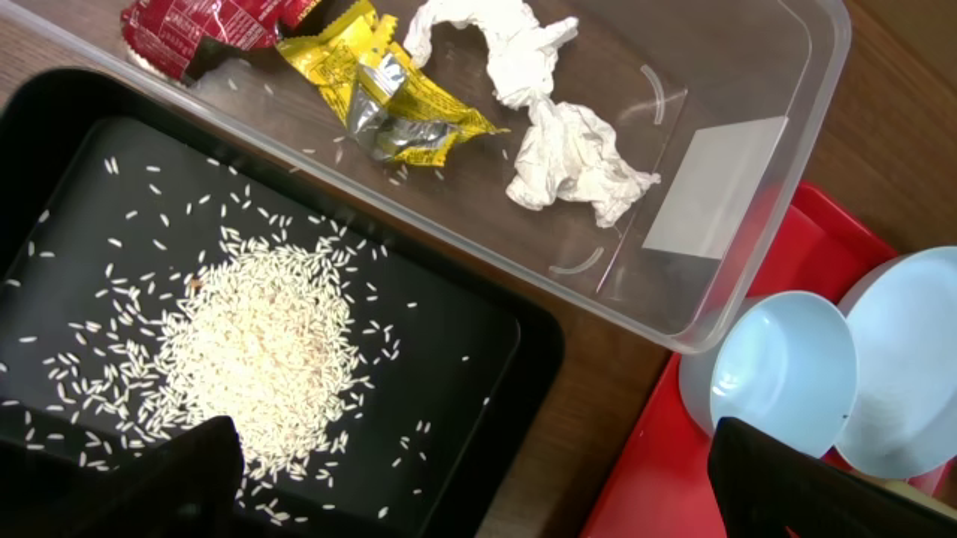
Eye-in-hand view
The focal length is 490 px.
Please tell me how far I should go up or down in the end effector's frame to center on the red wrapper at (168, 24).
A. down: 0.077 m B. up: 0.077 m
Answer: B.
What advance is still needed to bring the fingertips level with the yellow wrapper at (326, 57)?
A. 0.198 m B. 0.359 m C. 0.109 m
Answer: A.
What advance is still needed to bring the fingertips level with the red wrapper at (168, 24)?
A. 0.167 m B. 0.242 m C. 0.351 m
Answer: A.
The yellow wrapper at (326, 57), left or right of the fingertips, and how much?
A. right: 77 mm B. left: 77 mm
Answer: B.
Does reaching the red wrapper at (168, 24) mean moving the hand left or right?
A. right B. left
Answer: B.
